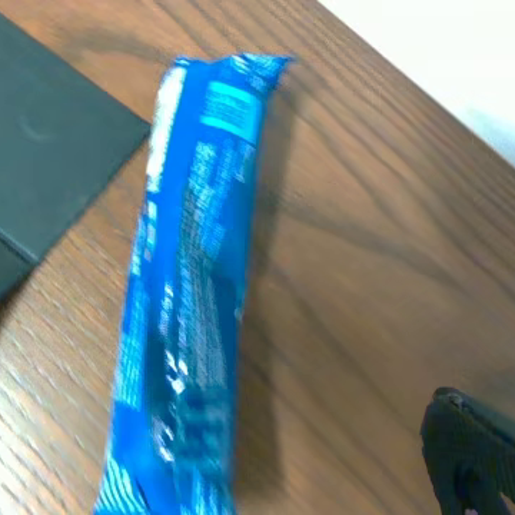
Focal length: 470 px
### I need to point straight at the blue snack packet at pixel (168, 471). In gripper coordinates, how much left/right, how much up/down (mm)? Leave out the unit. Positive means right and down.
[-9, 55]

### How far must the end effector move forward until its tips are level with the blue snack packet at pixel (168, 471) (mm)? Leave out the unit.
36

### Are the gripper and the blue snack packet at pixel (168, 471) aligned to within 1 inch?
No

